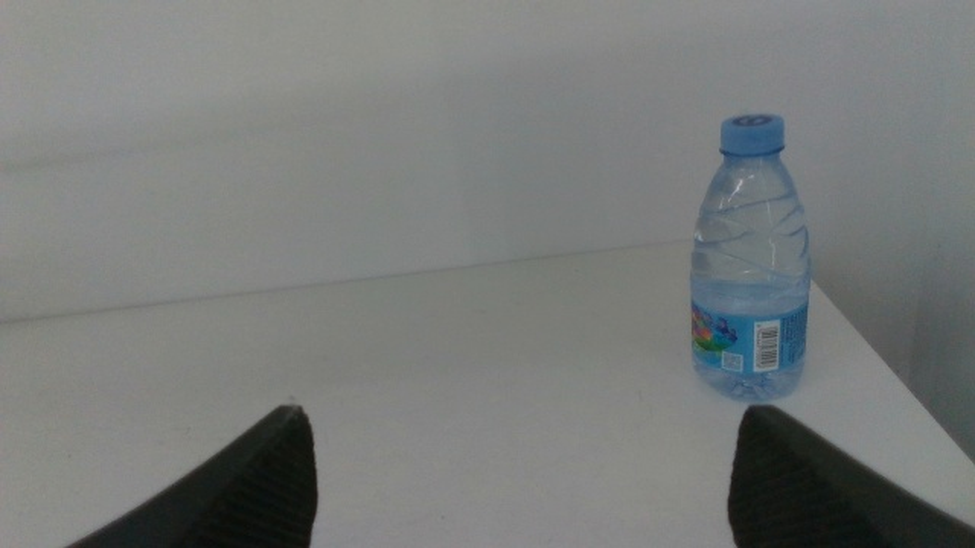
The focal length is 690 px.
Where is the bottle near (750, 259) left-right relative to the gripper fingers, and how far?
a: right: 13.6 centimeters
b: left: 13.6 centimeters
a
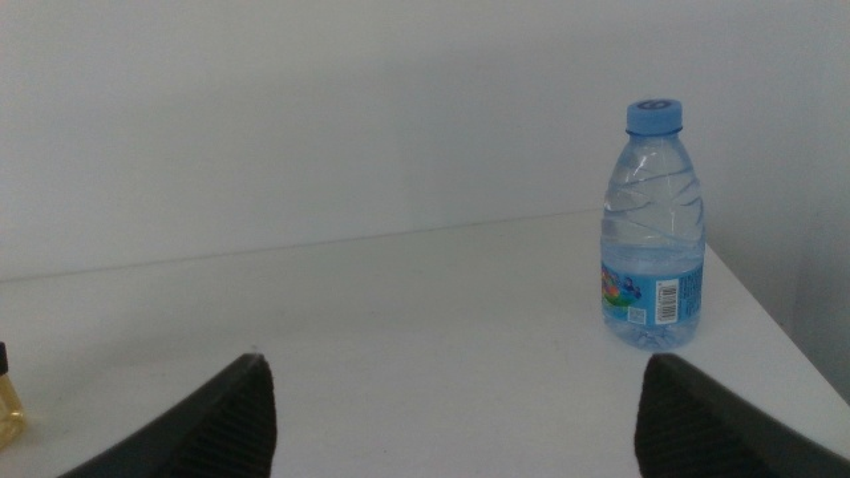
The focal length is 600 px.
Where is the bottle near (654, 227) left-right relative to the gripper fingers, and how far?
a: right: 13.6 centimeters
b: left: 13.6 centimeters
a
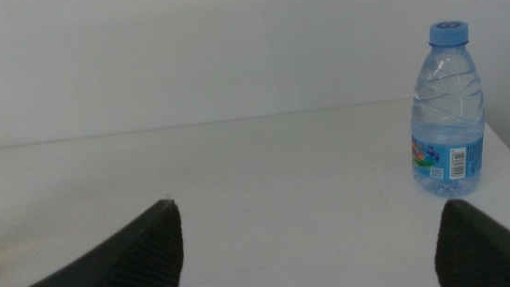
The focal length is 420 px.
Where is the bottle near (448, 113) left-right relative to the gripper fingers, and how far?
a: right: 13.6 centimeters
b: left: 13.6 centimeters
a
